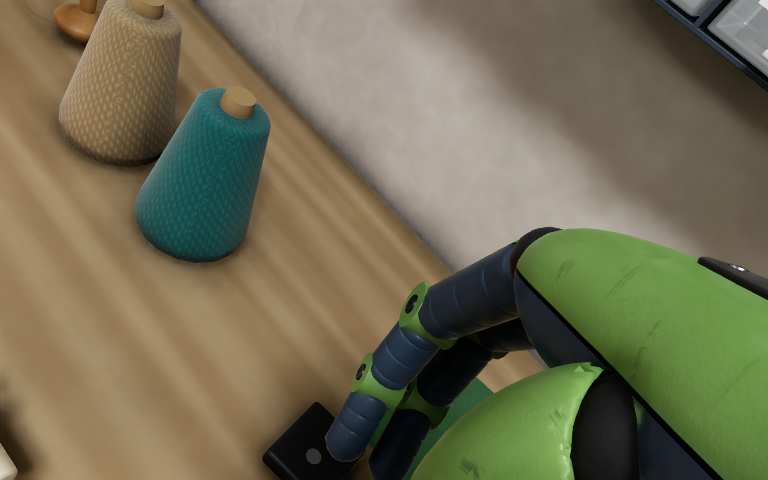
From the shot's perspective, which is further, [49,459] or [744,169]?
[744,169]

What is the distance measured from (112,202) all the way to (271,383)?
0.706 feet

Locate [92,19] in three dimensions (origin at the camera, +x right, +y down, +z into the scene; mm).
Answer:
(-310, -235, 631)

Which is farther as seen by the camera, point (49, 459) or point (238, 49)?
point (238, 49)

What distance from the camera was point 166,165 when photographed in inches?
18.81

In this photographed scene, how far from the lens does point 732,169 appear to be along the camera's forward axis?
0.50 metres

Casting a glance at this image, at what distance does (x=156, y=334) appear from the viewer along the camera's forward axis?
1.507 ft

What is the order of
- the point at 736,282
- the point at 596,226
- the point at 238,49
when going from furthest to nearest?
the point at 238,49
the point at 596,226
the point at 736,282

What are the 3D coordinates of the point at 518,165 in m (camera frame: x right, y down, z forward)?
(0.138, -0.077, 0.610)

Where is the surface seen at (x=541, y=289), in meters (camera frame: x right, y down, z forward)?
(0.028, 0.009, 0.105)

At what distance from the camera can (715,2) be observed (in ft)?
1.13

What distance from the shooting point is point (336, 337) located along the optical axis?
544 mm

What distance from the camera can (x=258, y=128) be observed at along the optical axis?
46.5 centimetres

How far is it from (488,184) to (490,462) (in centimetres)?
57.0

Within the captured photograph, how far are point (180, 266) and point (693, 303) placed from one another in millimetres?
487

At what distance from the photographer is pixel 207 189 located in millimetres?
472

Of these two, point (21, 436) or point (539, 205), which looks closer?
point (21, 436)

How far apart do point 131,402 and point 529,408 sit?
398 mm

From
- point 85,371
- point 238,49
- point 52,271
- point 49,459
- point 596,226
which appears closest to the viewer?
point 49,459

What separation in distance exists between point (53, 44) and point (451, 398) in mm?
619

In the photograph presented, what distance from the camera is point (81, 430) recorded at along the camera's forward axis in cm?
38.8

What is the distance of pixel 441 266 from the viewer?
690 millimetres

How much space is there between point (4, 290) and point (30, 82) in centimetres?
24.8
